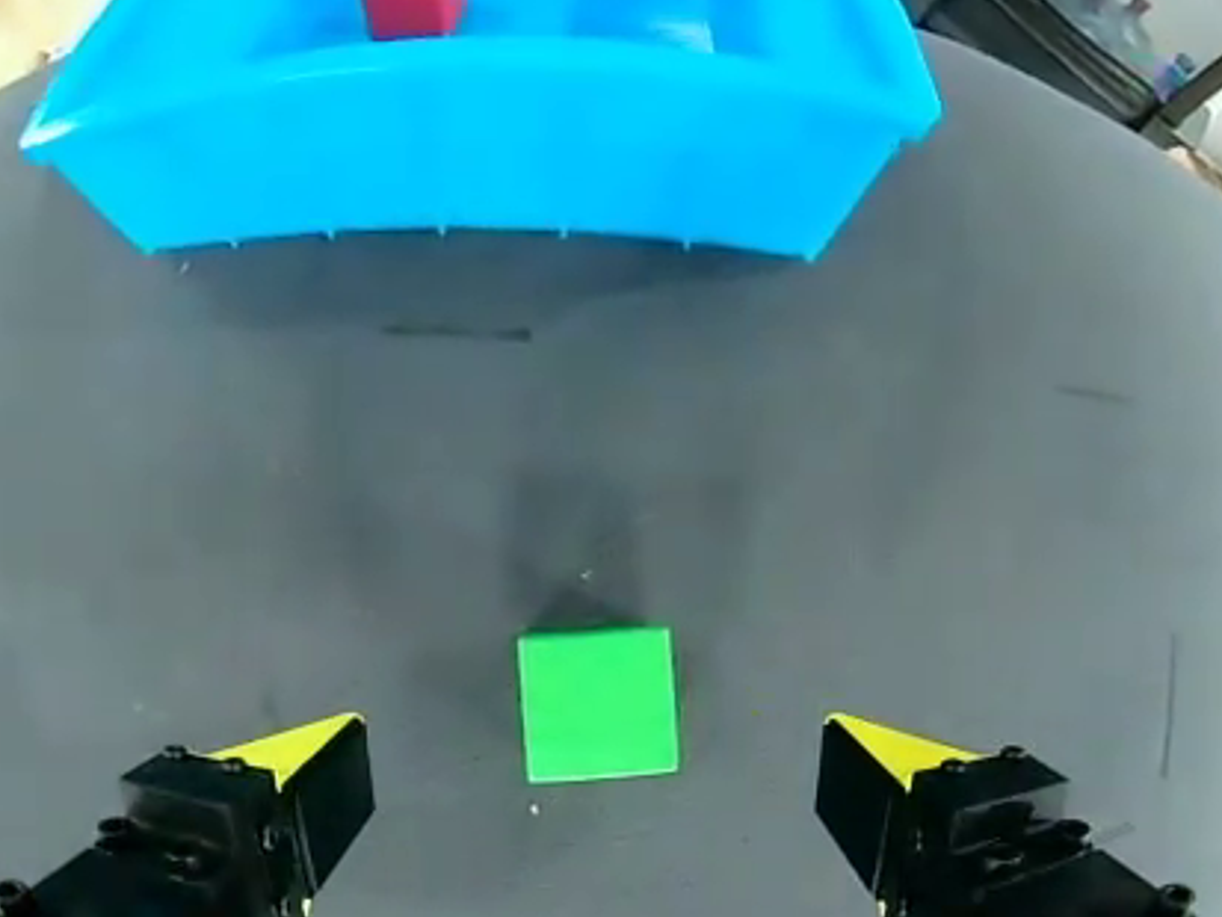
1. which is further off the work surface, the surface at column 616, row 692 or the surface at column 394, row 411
the surface at column 616, row 692
